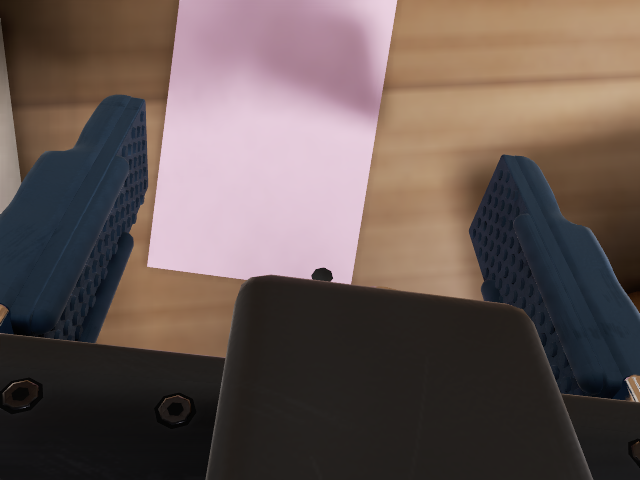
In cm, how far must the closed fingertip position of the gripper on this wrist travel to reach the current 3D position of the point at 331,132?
5.1

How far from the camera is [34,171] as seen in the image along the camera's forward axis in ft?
0.369

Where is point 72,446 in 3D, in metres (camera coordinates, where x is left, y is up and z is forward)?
(0.027, -0.023, 0.062)

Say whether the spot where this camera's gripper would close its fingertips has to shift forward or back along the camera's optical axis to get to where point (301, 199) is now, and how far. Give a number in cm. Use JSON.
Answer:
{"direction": "forward", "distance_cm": 4.9}

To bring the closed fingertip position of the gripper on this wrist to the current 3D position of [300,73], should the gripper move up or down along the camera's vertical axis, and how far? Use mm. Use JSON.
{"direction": "up", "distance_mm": 40}

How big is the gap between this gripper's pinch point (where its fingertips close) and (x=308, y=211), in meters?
0.050

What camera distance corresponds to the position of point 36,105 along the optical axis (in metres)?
0.195

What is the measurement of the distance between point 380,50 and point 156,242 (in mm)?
106

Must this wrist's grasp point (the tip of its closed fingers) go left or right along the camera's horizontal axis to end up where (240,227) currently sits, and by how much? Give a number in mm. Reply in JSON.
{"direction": "left", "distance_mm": 29}

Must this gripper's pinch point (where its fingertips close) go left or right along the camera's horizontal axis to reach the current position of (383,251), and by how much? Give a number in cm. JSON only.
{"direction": "right", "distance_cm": 2.4}

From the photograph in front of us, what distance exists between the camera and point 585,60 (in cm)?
21.1

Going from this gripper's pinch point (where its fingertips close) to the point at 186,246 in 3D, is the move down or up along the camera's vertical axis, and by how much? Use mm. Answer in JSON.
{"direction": "down", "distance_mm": 22}

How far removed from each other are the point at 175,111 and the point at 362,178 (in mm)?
71

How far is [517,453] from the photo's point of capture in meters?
0.045

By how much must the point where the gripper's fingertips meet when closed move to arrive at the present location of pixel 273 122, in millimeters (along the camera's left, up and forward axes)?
(17, 23, 44)

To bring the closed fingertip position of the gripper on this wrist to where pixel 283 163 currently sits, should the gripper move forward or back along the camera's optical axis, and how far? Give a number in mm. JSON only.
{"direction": "forward", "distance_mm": 46}

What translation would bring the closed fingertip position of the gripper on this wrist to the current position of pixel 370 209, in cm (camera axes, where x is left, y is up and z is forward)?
(-1.9, -0.8, 5.3)

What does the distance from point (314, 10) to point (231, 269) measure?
9.7 centimetres

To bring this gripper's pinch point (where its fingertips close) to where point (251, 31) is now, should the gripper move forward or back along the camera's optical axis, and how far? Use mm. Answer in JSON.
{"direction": "forward", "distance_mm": 40}

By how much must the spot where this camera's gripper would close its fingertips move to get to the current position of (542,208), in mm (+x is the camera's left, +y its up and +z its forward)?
(-53, -12, -23)
